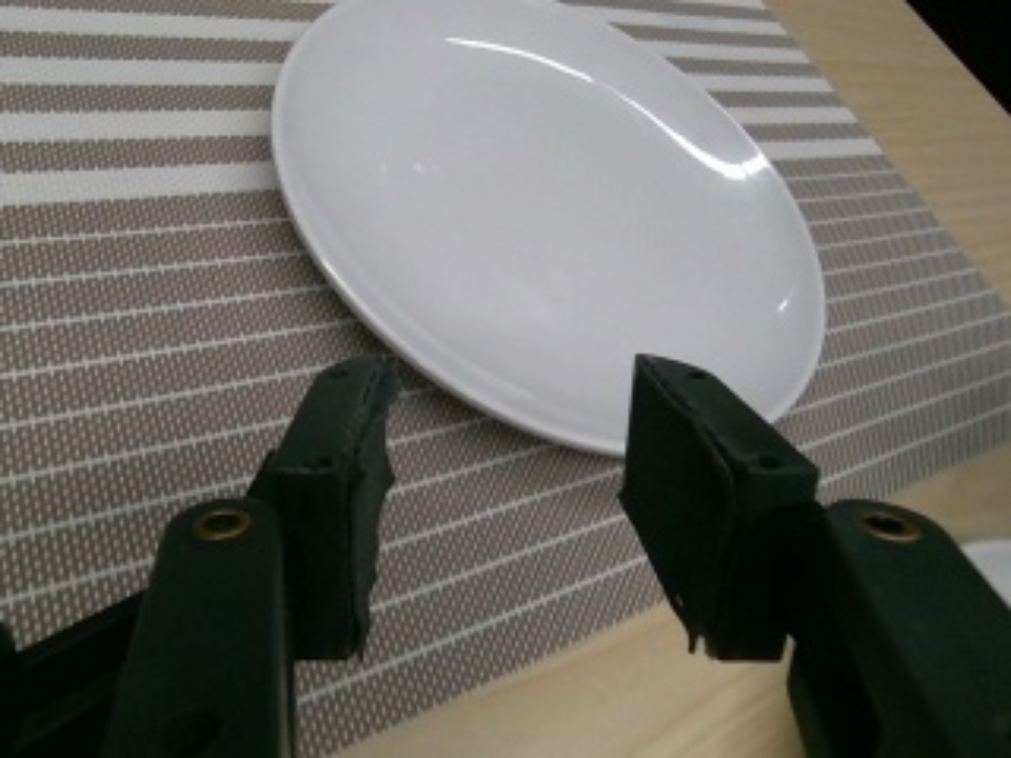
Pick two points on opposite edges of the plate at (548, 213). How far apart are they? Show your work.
Real size: about 19.5 cm
Edges: (292, 48), (802, 388)
Size in the image = sqrt((802 - 292)^2 + (388 - 48)^2) = 613 px
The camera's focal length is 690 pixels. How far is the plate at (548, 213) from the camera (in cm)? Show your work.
Distance from the camera = focal length * real size / size in the image = 690 * 19.5 / 613 = 21.9 cm
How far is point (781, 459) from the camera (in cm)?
7.3
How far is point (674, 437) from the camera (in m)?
0.09
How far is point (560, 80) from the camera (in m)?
0.28
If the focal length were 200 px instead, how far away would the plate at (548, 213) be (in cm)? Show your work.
Distance from the camera = focal length * real size / size in the image = 200 * 19.5 / 613 = 6.4 cm
